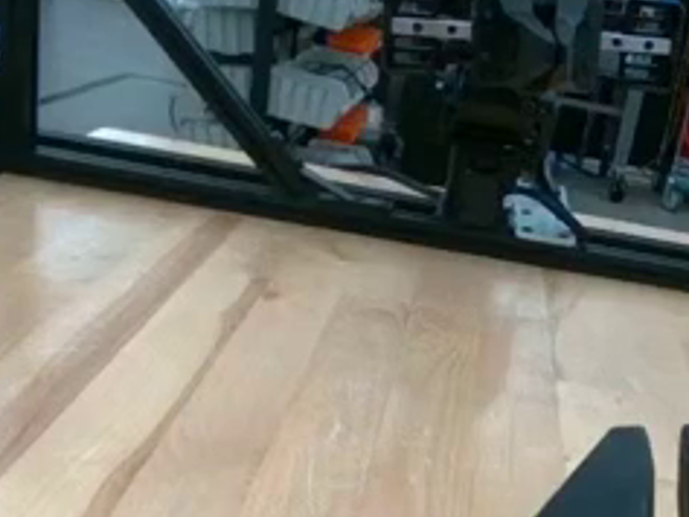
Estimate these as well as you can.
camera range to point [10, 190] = 29.1 inches
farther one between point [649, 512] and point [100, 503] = Point [100, 503]
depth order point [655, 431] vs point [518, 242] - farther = Point [518, 242]
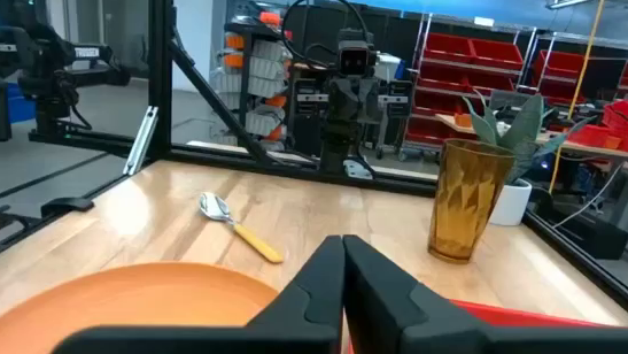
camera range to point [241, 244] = 18.5 inches
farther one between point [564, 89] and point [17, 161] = Point [564, 89]
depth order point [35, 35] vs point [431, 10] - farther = Point [431, 10]
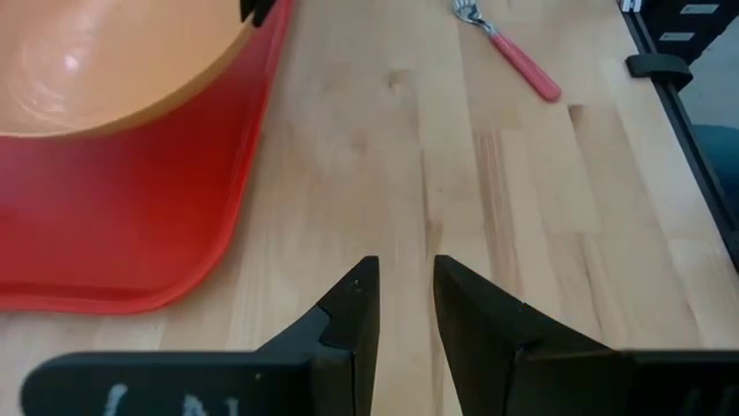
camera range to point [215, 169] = 12.6 inches
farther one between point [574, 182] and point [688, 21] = Point [688, 21]
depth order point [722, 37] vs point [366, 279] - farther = Point [722, 37]
